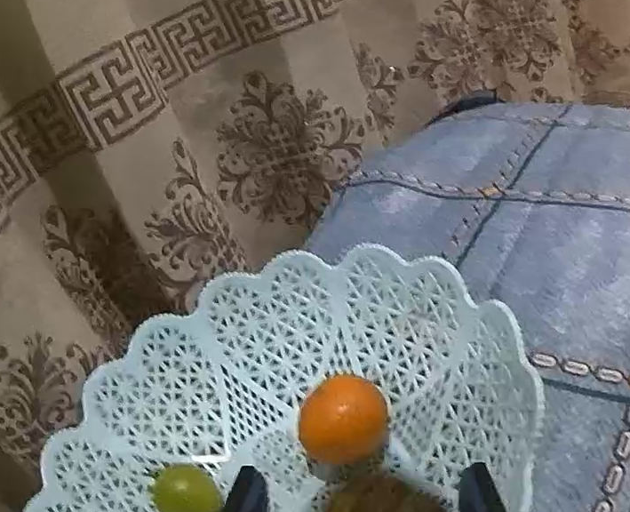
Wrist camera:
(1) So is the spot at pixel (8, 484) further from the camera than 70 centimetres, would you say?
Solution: no
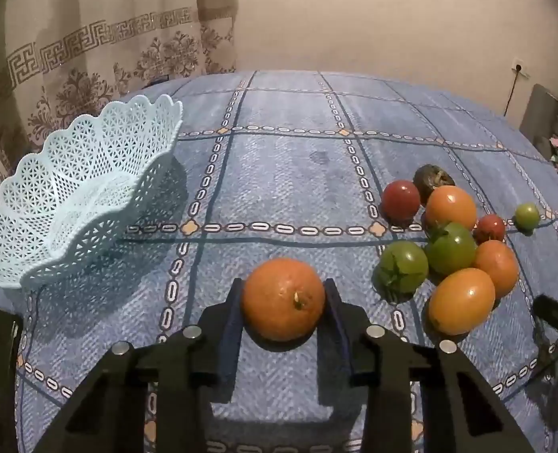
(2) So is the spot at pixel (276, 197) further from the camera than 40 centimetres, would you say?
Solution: no
